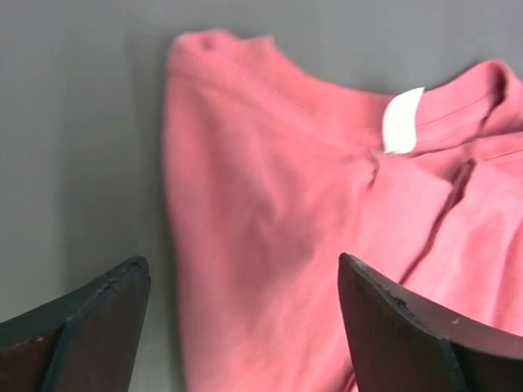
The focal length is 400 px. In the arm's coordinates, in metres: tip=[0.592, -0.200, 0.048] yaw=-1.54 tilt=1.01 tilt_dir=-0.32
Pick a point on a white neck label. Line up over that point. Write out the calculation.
White neck label: at (402, 121)
Where the gripper would land: (230, 263)
Offset right in the image ≈ 0.091 m
Offset up in the image ≈ 0.067 m
Image right, in the arm's axes = (cos(yaw), sin(yaw)) = (cos(-1.54), sin(-1.54)) = (0.031, -1.000)
Image up, in the arm's axes = (-sin(yaw), cos(yaw)) = (1.000, 0.031)
Move = offset right × image right + offset up × image up = 0.091 × (0.031, -1.000) + 0.067 × (1.000, 0.031) = (0.070, -0.089) m
New position = tip + move = (0.592, -0.200) + (0.070, -0.089) = (0.662, -0.289) m
Distance to move = √(0.070² + (-0.089)²) = 0.113 m
Lined up before moving (within 0.02 m)? 0.113 ≥ 0.02, so no
